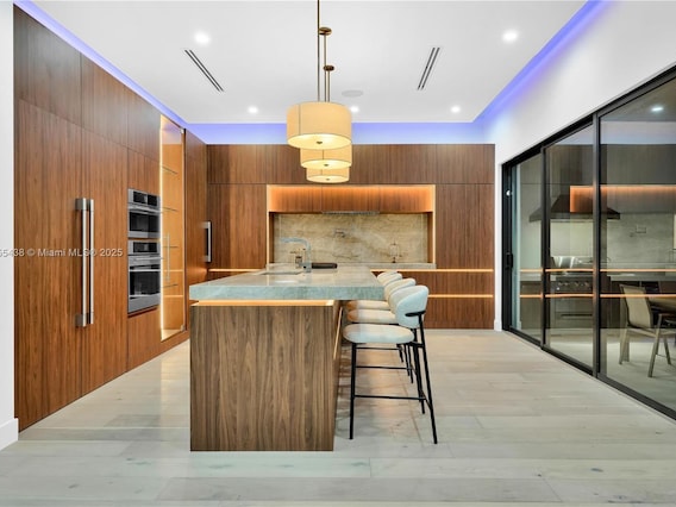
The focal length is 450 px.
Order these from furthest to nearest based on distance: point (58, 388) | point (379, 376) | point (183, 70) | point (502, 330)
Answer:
1. point (502, 330)
2. point (183, 70)
3. point (379, 376)
4. point (58, 388)

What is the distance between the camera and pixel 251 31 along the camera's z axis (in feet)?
13.7

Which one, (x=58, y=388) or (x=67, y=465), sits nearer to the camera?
(x=67, y=465)

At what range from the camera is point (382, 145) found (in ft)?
21.9

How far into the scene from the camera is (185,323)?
5.81 meters

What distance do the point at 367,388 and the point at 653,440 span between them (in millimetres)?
1969

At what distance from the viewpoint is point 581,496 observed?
6.79 ft

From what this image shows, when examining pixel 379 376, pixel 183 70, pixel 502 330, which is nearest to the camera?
pixel 379 376

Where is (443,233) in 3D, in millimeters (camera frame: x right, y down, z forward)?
(1564, -291, 6605)

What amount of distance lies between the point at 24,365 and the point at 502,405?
129 inches

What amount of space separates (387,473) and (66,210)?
2.89 m

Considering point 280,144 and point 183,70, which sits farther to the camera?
point 280,144

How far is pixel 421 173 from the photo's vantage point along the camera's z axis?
6634mm

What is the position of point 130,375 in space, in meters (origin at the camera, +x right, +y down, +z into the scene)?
(-1.92, 1.13, 4.21)

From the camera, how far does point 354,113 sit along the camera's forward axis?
6570mm

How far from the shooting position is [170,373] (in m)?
4.28

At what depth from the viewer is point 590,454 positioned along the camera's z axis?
8.22 ft

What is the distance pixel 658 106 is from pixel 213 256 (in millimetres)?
5564

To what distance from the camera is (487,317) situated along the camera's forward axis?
21.6 ft

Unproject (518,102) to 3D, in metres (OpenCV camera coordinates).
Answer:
(2.30, -1.92, 5.66)

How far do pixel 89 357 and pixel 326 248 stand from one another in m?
4.22

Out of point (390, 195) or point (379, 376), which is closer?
point (379, 376)

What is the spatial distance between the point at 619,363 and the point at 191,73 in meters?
5.16
